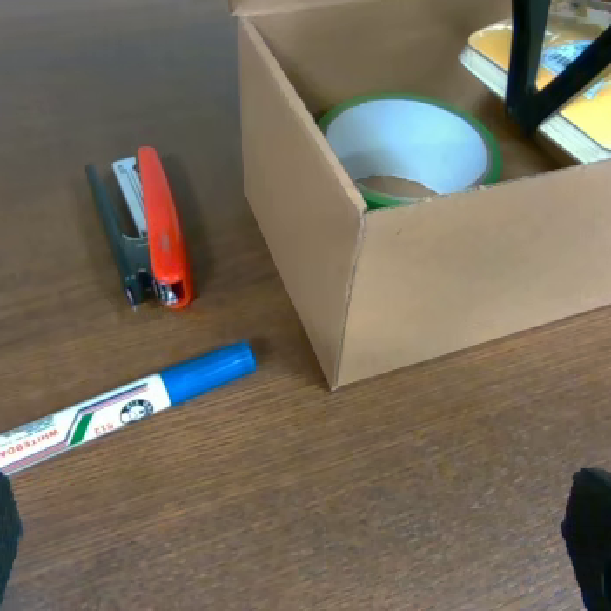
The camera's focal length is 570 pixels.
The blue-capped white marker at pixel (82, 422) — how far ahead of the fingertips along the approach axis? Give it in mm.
101 mm
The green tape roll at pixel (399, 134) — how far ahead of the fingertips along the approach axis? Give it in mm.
218 mm
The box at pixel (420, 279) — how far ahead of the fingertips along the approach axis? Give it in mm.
109 mm
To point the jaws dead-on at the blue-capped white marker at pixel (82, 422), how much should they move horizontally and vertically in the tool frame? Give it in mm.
left: 82 mm, down: 64 mm
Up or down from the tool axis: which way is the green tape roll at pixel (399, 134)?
up
